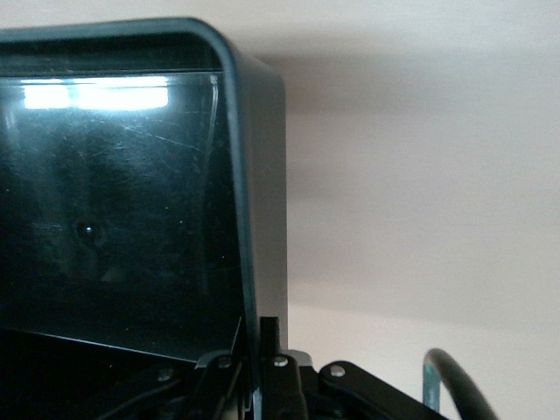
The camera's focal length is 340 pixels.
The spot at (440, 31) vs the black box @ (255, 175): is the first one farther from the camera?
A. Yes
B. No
A

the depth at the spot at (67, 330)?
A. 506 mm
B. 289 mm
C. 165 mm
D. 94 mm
B

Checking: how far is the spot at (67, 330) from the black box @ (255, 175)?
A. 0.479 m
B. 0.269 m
B

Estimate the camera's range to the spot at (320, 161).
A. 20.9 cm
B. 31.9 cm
B

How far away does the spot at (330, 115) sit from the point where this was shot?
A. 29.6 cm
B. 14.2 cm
A

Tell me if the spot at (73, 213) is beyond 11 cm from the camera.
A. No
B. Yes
B

